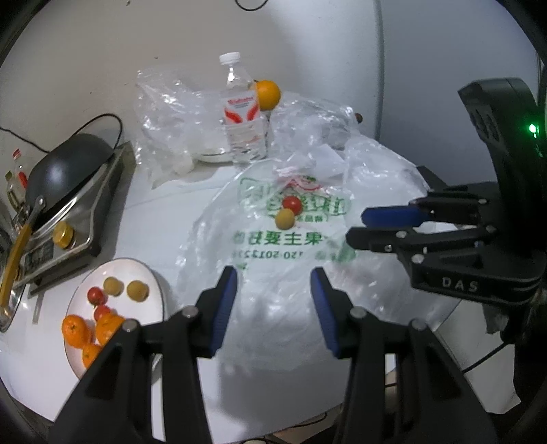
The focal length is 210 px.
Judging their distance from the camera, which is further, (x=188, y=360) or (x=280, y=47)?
(x=280, y=47)

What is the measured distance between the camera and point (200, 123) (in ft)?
1.03

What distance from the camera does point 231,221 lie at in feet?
0.89

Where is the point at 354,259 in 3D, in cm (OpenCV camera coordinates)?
(9.6, 4.5, 22.6)

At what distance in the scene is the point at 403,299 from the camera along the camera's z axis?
7.01 inches

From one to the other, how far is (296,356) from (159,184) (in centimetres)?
41.9

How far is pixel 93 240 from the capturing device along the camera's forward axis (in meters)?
0.25

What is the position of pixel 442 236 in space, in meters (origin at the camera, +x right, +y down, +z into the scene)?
(0.097, 0.009, 0.089)

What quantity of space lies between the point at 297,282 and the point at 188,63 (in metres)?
0.62

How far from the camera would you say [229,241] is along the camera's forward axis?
25.9 centimetres

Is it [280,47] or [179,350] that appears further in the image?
[280,47]

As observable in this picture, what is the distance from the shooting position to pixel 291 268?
0.23m

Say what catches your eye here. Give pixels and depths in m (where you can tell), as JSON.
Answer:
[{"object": "dark wok", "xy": [68, 164]}, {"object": "lone orange", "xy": [268, 93], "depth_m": 0.488}, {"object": "flat printed plastic bag", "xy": [283, 259], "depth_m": 0.242}, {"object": "red tomato", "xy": [292, 204], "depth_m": 0.282}, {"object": "white plate", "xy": [138, 269], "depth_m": 0.213}, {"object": "water bottle", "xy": [242, 113]}]

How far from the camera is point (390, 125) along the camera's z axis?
1.758 ft

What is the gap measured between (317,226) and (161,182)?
347 millimetres

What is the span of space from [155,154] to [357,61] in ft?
2.53

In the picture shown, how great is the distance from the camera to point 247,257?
0.814 ft
